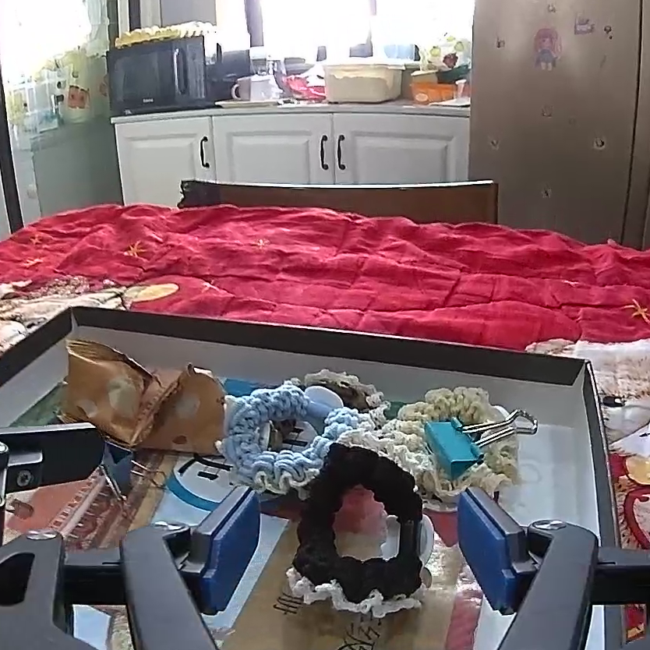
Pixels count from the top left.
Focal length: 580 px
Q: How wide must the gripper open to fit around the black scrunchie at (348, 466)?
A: About 4.4 cm across.
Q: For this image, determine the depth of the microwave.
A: Around 183.3 cm.
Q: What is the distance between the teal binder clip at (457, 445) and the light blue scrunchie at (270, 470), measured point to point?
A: Around 7.7 cm, point to point.
